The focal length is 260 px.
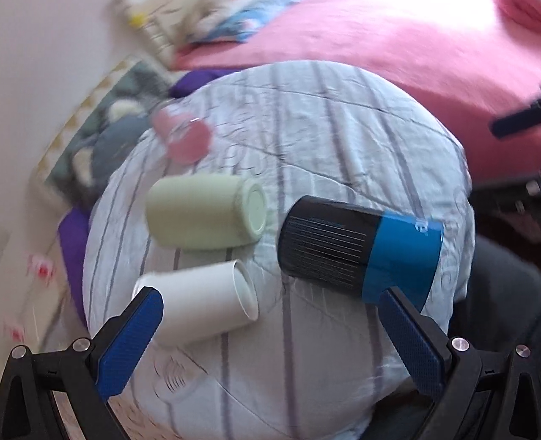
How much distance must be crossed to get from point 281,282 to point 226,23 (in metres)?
1.17

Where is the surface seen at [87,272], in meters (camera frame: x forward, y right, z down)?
(0.356, -0.308, 0.091)

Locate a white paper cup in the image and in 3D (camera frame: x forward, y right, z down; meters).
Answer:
[199,302], at (0.188, -0.055, 0.063)

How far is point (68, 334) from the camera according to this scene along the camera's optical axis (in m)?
0.72

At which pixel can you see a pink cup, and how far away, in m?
(184, 139), 0.325 m

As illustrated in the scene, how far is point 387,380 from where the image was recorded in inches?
6.36

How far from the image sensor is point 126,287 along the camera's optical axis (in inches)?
11.77

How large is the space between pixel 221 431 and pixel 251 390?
0.190ft

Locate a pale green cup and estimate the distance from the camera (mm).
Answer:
[207, 217], 223 mm

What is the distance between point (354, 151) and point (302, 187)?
6.6 cm

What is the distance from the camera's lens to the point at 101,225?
1.298 feet

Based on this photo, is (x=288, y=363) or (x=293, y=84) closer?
(x=288, y=363)

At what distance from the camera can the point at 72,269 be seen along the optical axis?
64.1cm

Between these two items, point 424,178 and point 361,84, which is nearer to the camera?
point 424,178

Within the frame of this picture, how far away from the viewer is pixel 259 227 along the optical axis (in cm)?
24.6

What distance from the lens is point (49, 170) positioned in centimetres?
77.3

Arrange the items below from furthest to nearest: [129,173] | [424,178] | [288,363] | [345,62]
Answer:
[345,62]
[129,173]
[424,178]
[288,363]

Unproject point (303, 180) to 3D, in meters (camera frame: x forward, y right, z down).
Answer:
(0.266, 0.035, -0.041)

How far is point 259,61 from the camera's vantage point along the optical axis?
29.58 inches

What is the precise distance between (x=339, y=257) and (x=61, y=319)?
1.15 meters
